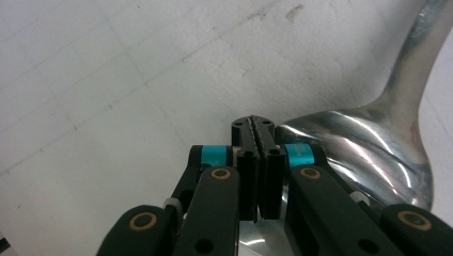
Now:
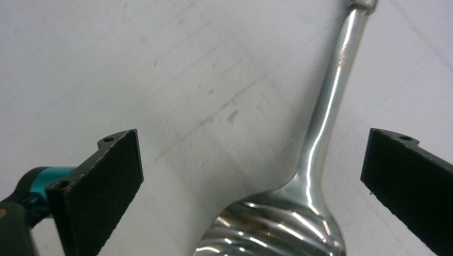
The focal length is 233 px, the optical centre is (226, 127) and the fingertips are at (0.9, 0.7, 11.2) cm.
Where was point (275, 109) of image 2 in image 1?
[354, 9]
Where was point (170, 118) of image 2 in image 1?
[207, 4]
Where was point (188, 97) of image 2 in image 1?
out of view
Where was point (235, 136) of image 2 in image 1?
[294, 40]
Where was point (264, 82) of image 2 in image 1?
out of view
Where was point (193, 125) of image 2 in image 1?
[239, 18]
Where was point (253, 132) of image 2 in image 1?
[321, 38]
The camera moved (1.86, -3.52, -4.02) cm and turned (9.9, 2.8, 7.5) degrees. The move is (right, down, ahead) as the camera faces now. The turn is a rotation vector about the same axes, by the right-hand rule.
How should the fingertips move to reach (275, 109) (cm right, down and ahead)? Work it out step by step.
Match in image 1: (354, 9)
Lens distortion: small
Corrected for the turn = (354, 9) rotated by (-9.9, -2.8, -7.5) degrees = (319, 45)
Parallax in y = 45 - 109 = -64 px
Pixels from centre = 45 - 127 = -82 px
Depth = (focal length × move down - pixels from centre × move ahead) / parallax = (233 × (-3.52) - (-82) × (-4.02)) / (-64) = (-820.16 - 329.64) / (-64) = -1149.8 / (-64) = 18.0 cm
Right of the camera = (x - centre x) × depth / focal length = (275 - 226) × 18.0 / 233 = 3.8 cm
Down from the camera = (y - centre y) × depth / focal length = (109 - 127) × 18.0 / 233 = -1.4 cm
From the fingertips = (right, down, depth) - fingertips = (3.8, -1.4, 18.0) - (0.9, 0.7, 11.2) = (2.9, -2.1, 6.8) cm
Is that point where the fingertips would close? no
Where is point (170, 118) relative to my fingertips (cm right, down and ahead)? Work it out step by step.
Match in image 1: (207, 4)
Lens distortion: small
Corrected for the turn = (207, 4) rotated by (-9.9, -2.8, -7.5) degrees = (185, 55)
Parallax in y = 55 - 118 = -63 px
Pixels from centre = 55 - 127 = -72 px
Depth = (focal length × move down - pixels from centre × move ahead) / parallax = (233 × (-3.52) - (-72) × (-4.02)) / (-63) = (-820.16 - 289.44) / (-63) = -1109.6 / (-63) = 17.6 cm
Right of the camera = (x - centre x) × depth / focal length = (170 - 226) × 17.6 / 233 = -4.2 cm
Down from the camera = (y - centre y) × depth / focal length = (118 - 127) × 17.6 / 233 = -0.7 cm
From the fingertips = (right, down, depth) - fingertips = (-4.2, -0.7, 17.6) - (0.9, 0.7, 11.2) = (-5.1, -1.4, 6.4) cm
Is that point where the fingertips would close? no
